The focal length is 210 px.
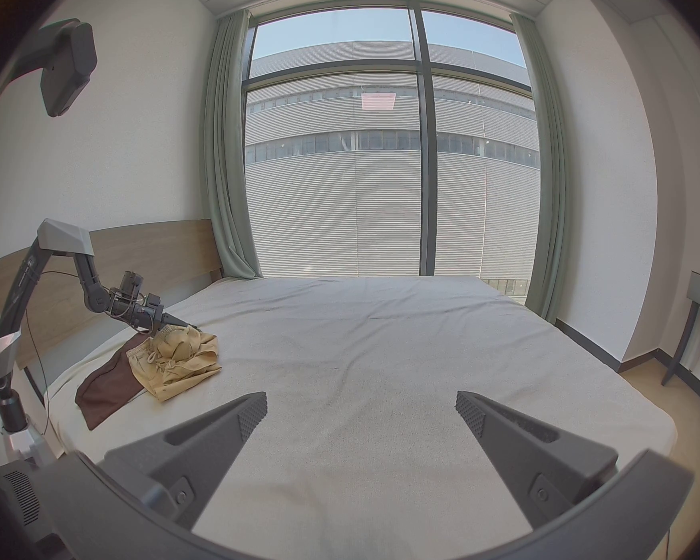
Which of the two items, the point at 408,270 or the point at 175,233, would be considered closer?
the point at 175,233

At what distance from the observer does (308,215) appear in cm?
150.4

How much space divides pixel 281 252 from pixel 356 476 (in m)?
1.525

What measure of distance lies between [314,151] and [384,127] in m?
0.544

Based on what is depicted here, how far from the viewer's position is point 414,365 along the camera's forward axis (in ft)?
1.658

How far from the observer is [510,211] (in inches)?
49.89

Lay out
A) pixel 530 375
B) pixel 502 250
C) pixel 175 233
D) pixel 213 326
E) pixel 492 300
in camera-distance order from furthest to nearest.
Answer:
pixel 502 250, pixel 175 233, pixel 492 300, pixel 213 326, pixel 530 375

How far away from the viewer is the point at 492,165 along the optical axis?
1.210 meters

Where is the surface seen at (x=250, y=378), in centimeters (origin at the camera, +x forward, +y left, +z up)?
(47.8, 26.4, -25.4)

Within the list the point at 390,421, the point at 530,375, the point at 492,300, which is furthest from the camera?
the point at 492,300

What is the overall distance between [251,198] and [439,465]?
1.790m

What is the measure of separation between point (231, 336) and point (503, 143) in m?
2.073

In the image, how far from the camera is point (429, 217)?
52.44 inches

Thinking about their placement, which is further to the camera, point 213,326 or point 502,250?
point 502,250

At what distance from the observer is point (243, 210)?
137.3 centimetres

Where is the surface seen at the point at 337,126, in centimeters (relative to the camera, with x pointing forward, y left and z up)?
(133.1, 10.0, 113.3)

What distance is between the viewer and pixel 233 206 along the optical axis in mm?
1348

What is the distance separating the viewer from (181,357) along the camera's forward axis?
0.456 m

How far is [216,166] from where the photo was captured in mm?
1246

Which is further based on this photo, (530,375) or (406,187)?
(406,187)

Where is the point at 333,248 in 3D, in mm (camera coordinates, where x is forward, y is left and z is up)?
(1560, 127, 241)

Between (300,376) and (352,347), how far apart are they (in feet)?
0.616

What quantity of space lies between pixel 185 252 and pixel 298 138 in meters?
1.132
